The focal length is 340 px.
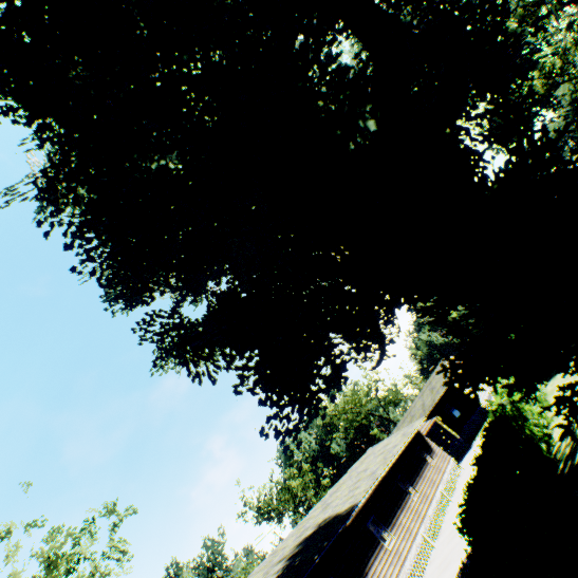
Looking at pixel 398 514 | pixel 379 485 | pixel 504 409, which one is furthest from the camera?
pixel 379 485

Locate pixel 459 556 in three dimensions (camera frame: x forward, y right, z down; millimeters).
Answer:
(15244, 7609, 11937)

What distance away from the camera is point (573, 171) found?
33.4 ft

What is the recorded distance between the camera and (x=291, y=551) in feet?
60.4

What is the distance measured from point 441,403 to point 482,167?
3267 centimetres

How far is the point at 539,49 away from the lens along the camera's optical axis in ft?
44.8

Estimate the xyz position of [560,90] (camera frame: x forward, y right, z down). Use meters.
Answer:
(75.44, 61.92, -45.40)

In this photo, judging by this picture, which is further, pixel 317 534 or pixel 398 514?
pixel 398 514

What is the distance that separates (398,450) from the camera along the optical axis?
2419 centimetres

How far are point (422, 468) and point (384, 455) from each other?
304 centimetres

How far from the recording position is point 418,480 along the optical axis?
24.3m

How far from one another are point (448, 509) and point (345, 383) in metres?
16.4

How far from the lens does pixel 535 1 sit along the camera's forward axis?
25.9 meters

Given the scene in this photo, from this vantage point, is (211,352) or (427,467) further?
(427,467)

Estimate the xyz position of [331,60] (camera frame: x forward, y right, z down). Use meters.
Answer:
(10.76, 1.36, -7.38)

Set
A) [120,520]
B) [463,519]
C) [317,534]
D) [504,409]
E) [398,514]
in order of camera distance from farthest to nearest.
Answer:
[120,520] > [398,514] > [317,534] > [504,409] > [463,519]

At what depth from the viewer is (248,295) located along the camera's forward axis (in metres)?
14.7

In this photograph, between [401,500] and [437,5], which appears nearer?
[437,5]

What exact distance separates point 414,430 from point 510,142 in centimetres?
2169

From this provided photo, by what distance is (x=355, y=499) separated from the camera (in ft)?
64.3

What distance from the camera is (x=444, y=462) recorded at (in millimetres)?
27544

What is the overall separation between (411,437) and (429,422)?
4706mm

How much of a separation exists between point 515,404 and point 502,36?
15.7m
